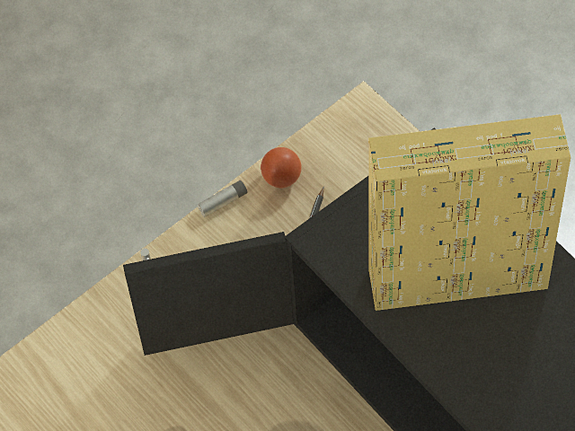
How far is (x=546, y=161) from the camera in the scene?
193.5 centimetres

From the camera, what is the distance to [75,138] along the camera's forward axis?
336.3 centimetres

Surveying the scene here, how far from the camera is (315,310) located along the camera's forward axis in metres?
2.430

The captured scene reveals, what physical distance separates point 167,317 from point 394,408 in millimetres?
316

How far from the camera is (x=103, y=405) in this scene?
2.385m

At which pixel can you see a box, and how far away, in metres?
[464, 210], 2.004 metres

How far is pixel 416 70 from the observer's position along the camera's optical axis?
3.411m

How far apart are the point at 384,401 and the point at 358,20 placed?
1.275 metres

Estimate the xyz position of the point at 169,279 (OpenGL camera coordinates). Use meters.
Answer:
(-0.146, -0.080, -2.258)

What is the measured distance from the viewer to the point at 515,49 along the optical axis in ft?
11.240

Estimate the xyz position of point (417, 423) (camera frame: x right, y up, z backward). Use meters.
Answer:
(0.167, -0.267, -2.341)

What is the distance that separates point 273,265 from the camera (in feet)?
7.492

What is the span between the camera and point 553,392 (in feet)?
6.955

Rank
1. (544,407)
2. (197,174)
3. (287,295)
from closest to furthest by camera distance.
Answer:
(544,407) → (287,295) → (197,174)

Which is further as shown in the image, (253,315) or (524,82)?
(524,82)

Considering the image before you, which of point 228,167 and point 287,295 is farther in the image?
point 228,167

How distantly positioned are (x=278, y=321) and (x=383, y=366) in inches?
6.00

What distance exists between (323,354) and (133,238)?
91.7 centimetres
